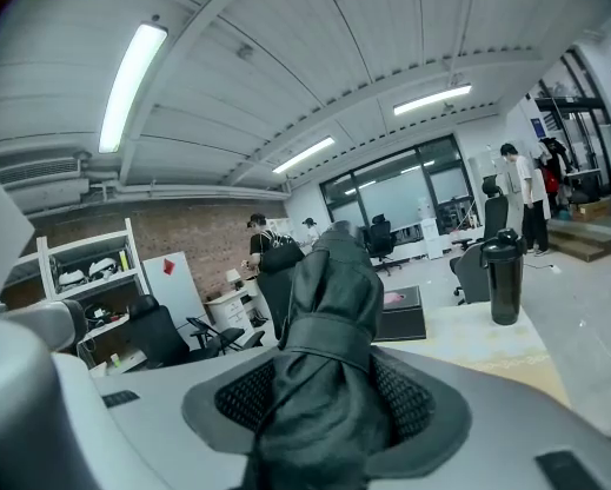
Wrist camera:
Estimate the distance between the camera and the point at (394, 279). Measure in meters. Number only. 2.94
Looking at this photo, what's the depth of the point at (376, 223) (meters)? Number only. 3.76
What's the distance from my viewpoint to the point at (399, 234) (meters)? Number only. 3.95
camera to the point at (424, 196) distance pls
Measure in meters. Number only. 3.55
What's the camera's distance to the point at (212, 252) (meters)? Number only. 3.12
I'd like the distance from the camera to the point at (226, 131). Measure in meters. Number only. 2.25
